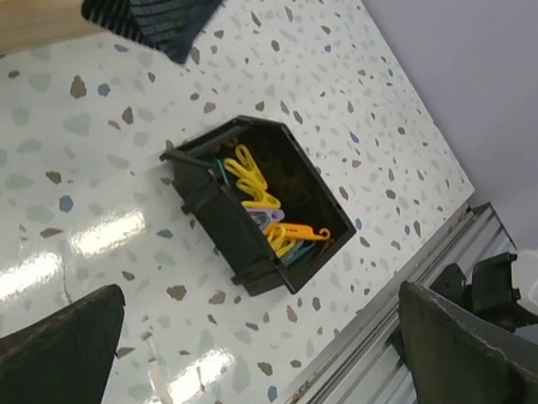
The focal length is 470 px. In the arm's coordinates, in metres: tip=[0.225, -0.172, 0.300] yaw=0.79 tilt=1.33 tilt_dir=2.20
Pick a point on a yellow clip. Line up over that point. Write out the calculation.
Yellow clip: pixel (294, 231)
Spot straight below the gripper: (63, 373)
Gap right in the picture: about 0.200 m
Gap up in the picture: about 0.156 m
Picture right, in the arm's axes = (cos(yaw), sin(yaw)) = (cos(0.79), sin(0.79)) = (0.704, 0.710)
Picture up, in the arm's axes = (-sin(yaw), cos(yaw)) = (-0.710, 0.704)
Move = gap right * picture right + gap up * picture up = 0.200 * (0.704, 0.710) + 0.156 * (-0.710, 0.704) = (0.030, 0.252) m
Target = tip + move = (0.225, -0.172) + (0.030, 0.252) = (0.255, 0.080) m
Length of the move = sqrt(0.030^2 + 0.252^2) = 0.254 m
Lined up before moving (within 0.02 m)? 0.254 >= 0.02, so no
